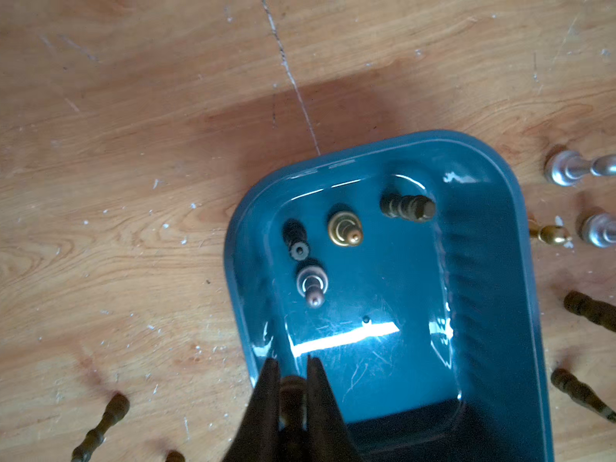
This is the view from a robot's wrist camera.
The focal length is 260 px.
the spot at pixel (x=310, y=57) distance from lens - 0.187m
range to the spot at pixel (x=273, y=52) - 0.185m
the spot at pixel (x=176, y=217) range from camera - 0.197m
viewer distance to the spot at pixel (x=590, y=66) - 0.201m
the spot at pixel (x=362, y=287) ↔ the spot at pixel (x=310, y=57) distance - 0.168m
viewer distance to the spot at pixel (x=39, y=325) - 0.202m
